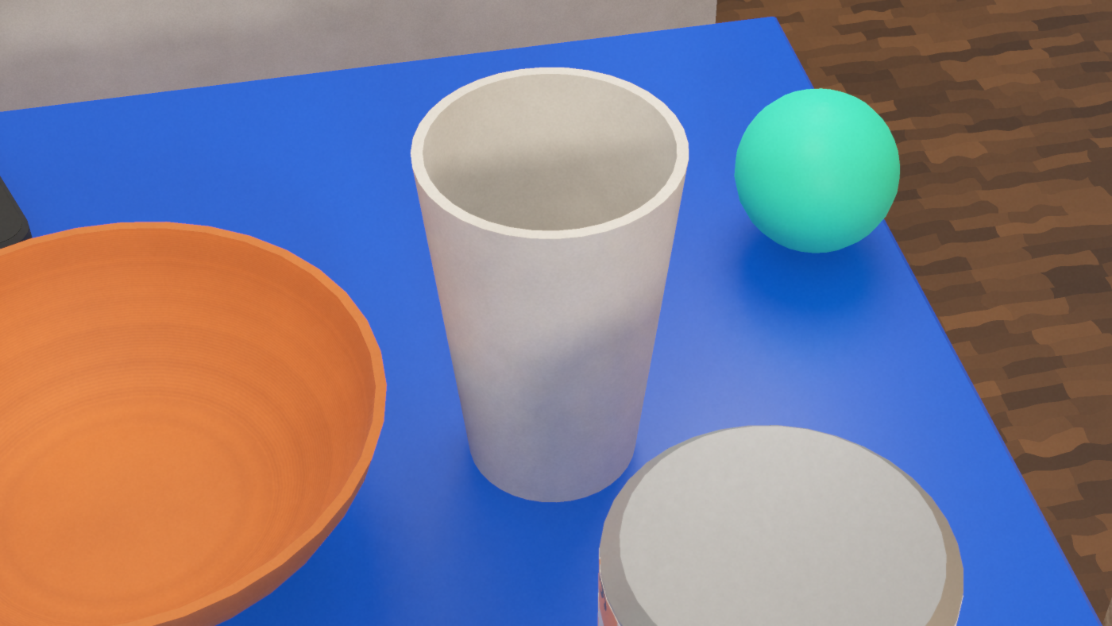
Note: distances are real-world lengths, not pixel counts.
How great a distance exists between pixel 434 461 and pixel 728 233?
140mm

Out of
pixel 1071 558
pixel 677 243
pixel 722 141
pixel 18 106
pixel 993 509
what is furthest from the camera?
pixel 1071 558

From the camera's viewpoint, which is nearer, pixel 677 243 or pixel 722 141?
pixel 677 243

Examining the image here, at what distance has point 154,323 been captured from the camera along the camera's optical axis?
535 mm

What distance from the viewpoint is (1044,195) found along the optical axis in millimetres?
1762

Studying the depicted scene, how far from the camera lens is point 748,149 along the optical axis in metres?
0.56

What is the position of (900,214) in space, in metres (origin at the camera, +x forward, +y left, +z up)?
(1.742, -0.344, 0.099)

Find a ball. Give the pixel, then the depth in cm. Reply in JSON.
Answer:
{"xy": [817, 170], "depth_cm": 54.8}

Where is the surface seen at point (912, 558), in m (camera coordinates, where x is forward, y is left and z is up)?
(0.351, -0.072, -0.049)

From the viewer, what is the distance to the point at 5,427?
518 millimetres

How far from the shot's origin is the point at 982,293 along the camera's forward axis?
165.7 centimetres

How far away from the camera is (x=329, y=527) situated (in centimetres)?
44.8

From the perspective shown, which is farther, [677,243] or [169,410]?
[677,243]

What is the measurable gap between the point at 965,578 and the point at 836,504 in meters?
0.14

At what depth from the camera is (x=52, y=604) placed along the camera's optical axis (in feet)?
1.56

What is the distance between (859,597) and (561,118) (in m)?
0.18

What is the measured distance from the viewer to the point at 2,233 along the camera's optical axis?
0.58 m
